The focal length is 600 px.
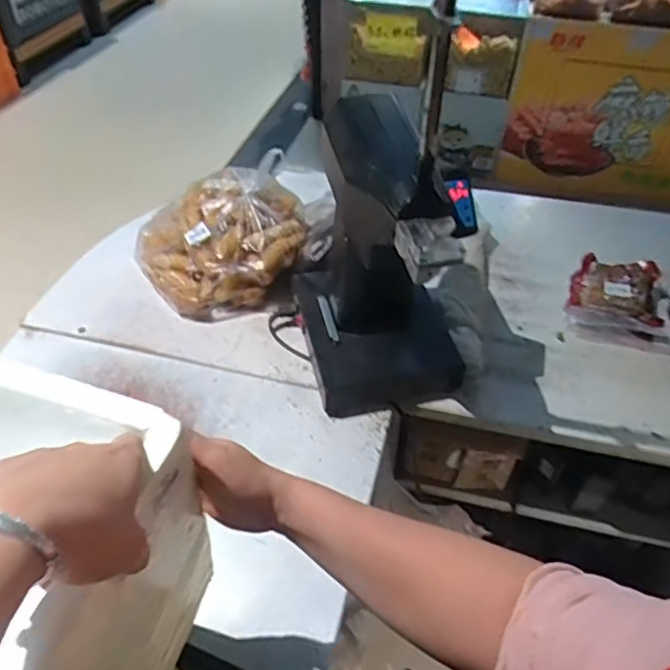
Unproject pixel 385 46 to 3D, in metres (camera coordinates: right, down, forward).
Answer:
(0.192, -1.101, 2.274)

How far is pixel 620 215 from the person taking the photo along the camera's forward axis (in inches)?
43.83

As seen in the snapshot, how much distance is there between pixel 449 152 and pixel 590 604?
2.479 meters

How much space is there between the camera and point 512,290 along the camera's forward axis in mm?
1050

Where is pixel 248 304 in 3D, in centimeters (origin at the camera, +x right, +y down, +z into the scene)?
(-14.9, -5.2, 102.1)

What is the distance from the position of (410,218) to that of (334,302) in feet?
1.056

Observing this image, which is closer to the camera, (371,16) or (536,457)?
(536,457)

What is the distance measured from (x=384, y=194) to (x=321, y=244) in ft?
1.152

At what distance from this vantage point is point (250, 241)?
968 millimetres

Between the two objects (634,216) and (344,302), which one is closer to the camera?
(344,302)

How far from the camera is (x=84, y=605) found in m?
0.317

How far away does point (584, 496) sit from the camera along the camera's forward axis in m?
1.125

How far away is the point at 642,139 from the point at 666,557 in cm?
156.3

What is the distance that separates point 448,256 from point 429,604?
0.320 meters

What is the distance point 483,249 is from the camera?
1.103 metres

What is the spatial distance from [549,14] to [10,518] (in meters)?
2.534

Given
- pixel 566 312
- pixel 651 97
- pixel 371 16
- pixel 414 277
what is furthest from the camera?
pixel 371 16

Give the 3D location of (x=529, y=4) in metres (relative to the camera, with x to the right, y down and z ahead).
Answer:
(0.753, -1.280, 2.305)

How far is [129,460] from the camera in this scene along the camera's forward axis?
32.7 centimetres

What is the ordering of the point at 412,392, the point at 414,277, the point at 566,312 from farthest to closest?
the point at 566,312 → the point at 412,392 → the point at 414,277

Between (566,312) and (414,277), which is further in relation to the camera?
(566,312)

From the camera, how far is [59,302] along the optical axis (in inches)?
39.79

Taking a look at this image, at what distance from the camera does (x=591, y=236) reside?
1186 millimetres
